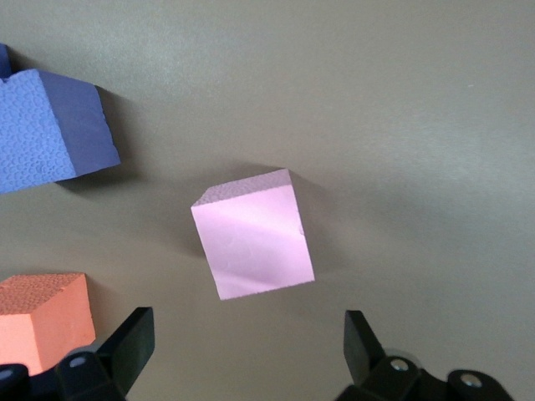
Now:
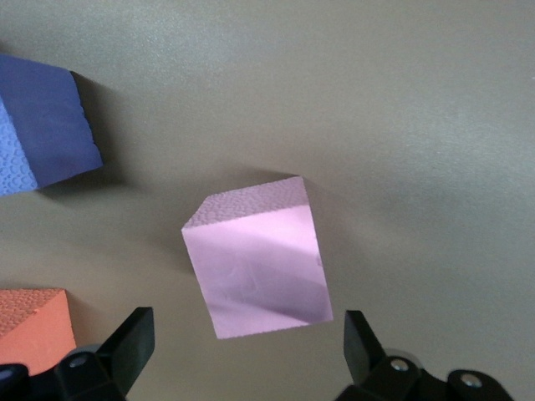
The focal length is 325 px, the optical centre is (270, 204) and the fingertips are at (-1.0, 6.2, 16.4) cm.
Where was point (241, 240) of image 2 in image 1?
[238, 215]
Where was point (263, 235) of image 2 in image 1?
[256, 210]
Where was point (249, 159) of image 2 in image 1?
[243, 156]
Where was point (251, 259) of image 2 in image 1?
[247, 231]
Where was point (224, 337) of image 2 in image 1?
[226, 297]
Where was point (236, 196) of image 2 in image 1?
[233, 185]
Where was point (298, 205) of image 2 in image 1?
[284, 185]
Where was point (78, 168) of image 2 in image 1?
[102, 163]
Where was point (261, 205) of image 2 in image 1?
[254, 188]
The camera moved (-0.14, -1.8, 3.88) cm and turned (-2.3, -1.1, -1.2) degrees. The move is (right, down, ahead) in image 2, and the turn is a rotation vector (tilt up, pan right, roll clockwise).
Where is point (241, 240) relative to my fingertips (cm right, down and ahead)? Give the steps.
In image 1: (238, 215)
Lens distortion: small
Corrected for the turn = (238, 215) rotated by (2.3, 1.1, 1.2) degrees = (244, 201)
Shift in y = 201 − 240 = -39 px
Pixels from centre = 201 − 204 = -3 px
Depth = (focal length × move down − pixels from centre × move ahead) ÷ shift = (325 × (-1.8) − (-3) × 3.88) ÷ (-39) = (-585 − (-11.64)) ÷ (-39) = -573.36 ÷ (-39) = 14.7 cm
Right of the camera = (x − centre x) × depth ÷ focal length = (241 − 270) × 14.7 ÷ 325 = -1.3 cm
Down from the camera = (y − centre y) × depth ÷ focal length = (240 − 204) × 14.7 ÷ 325 = 1.6 cm
Offset = (right, down, depth) − fingertips = (-1.3, 1.6, 14.7) − (-1.0, 6.2, 16.4) = (-0.3, -4.6, -1.7) cm
Is that point where the fingertips would close? no
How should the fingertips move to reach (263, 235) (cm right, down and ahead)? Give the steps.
In image 1: (256, 210)
Lens distortion: small
Corrected for the turn = (256, 210) rotated by (2.3, 1.1, 1.2) degrees = (262, 197)
Shift in y = 197 − 235 = -38 px
Pixels from centre = 197 − 204 = -7 px
Depth = (focal length × move down − pixels from centre × move ahead) ÷ shift = (325 × (-1.8) − (-7) × 3.88) ÷ (-38) = (-585 − (-27.16)) ÷ (-38) = -557.84 ÷ (-38) = 14.7 cm
Right of the camera = (x − centre x) × depth ÷ focal length = (263 − 270) × 14.7 ÷ 325 = -0.3 cm
Down from the camera = (y − centre y) × depth ÷ focal length = (235 − 204) × 14.7 ÷ 325 = 1.4 cm
Offset = (right, down, depth) − fingertips = (-0.3, 1.4, 14.7) − (-1.0, 6.2, 16.4) = (0.7, -4.8, -1.7) cm
Is that point where the fingertips would close? no
